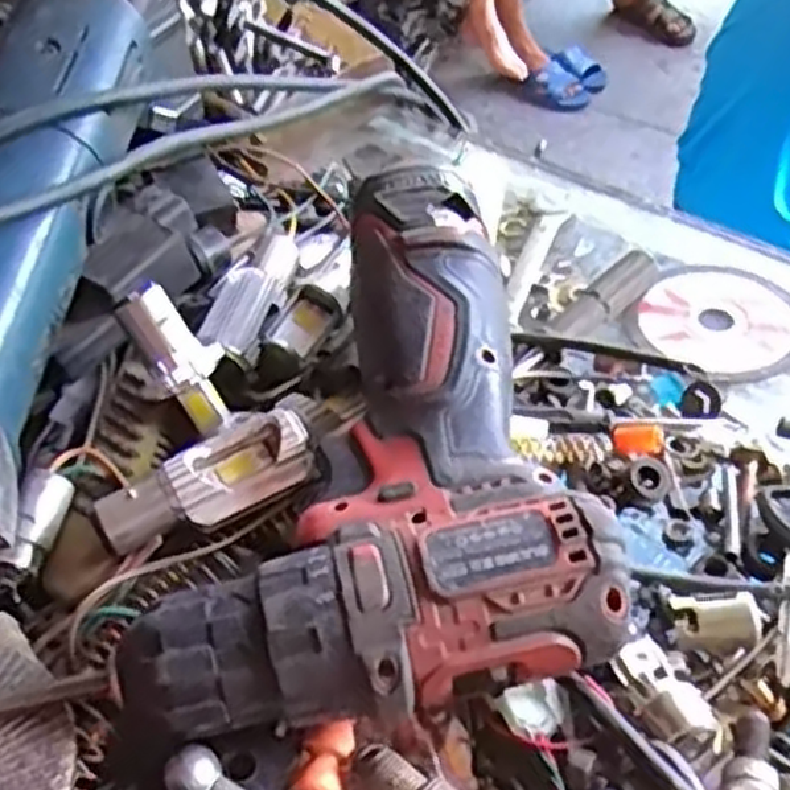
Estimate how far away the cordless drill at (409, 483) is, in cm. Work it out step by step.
Edge pixels: (387, 168), (387, 724)
Physical size ≈ 18.5 cm
Size in the image = 724 − 168 = 556 px
Focal length ≈ 1010 px
Depth = focal length × physical size ÷ size in the image = 1010 × 18.5 ÷ 556 = 33.6 cm
